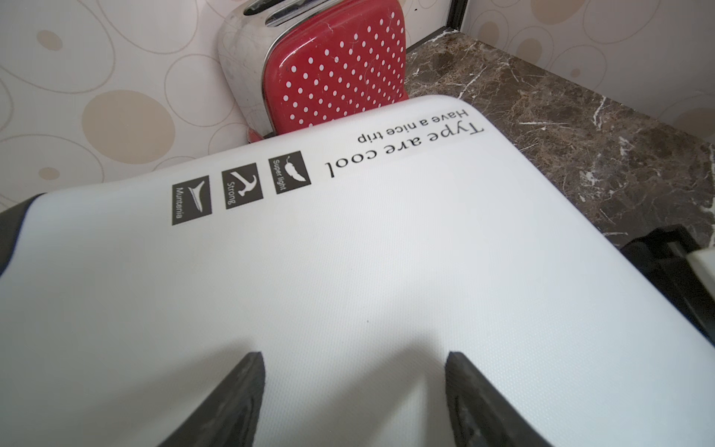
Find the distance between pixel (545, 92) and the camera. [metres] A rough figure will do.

Roughly 0.51 m.

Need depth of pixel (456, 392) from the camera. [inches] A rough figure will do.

Roughly 3 in.

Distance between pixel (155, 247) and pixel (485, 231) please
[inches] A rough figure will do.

Roughly 7 in.

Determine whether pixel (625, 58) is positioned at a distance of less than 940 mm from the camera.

Yes.

